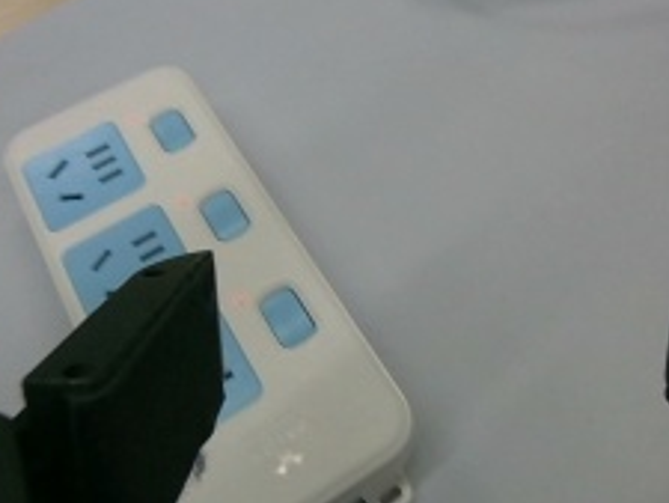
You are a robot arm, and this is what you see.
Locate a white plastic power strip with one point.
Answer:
(322, 397)
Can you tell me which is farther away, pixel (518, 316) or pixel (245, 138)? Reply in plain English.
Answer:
Between pixel (245, 138) and pixel (518, 316), the one that lies farther from the camera is pixel (245, 138).
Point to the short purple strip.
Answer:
I don't see a short purple strip.
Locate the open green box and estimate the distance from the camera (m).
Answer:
There isn't an open green box in this view.
